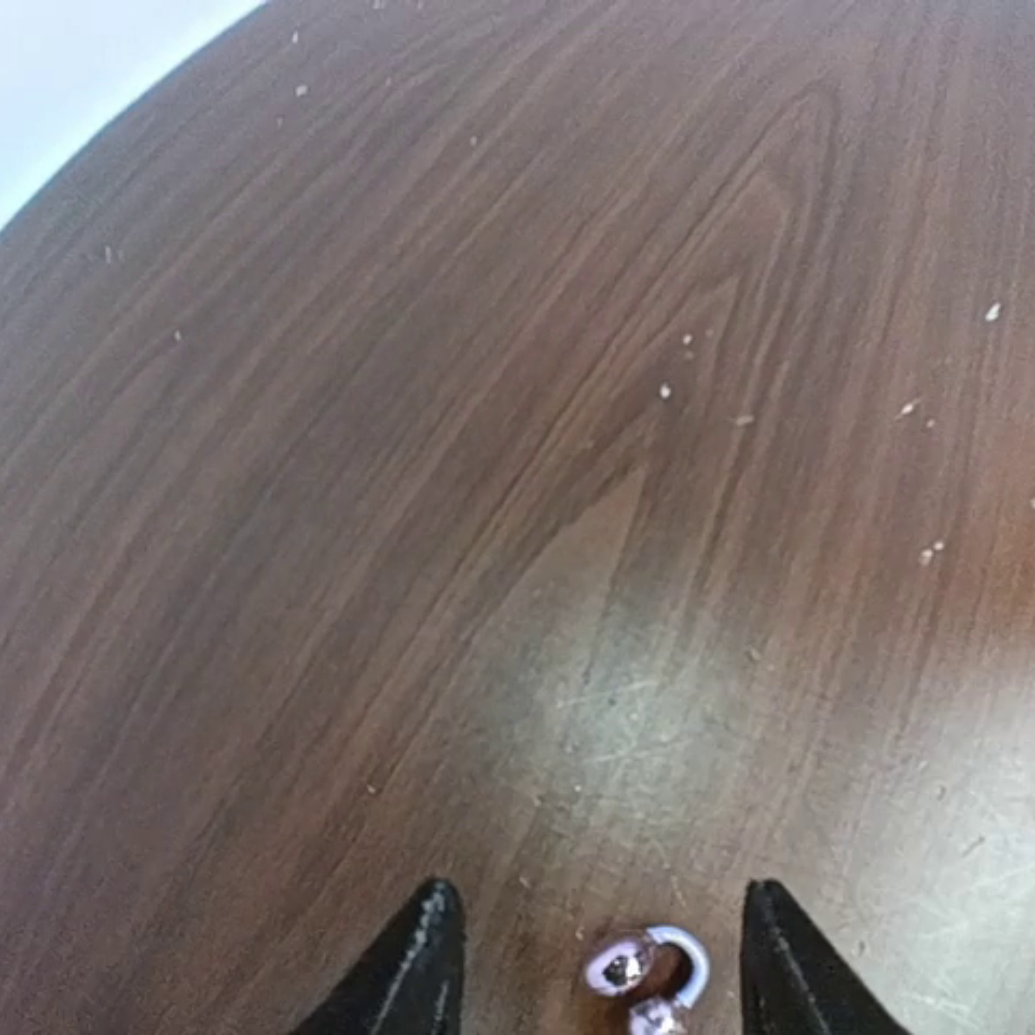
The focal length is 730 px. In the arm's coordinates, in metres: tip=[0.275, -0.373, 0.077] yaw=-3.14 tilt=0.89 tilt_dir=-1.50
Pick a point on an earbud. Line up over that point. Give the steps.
Earbud: pixel (622, 964)
Spot straight below the gripper: (626, 899)
Gap right in the image ≈ -0.001 m
Gap up in the image ≈ -0.016 m
Image right, in the arm's axes = (cos(yaw), sin(yaw)) = (cos(-3.14), sin(-3.14)) = (-1.000, -0.002)
Image up, in the arm's axes = (-sin(yaw), cos(yaw)) = (0.002, -1.000)
Move = gap right × image right + gap up × image up = -0.001 × (-1.000, -0.002) + (-0.016) × (0.002, -1.000) = (0.001, 0.016) m
Goal = tip + move = (0.275, -0.373) + (0.001, 0.016) = (0.276, -0.357) m
Distance to move = √(0.001² + 0.016²) = 0.016 m
Lined up to begin with (within 0.02 m)? 0.016 < 0.02, so yes
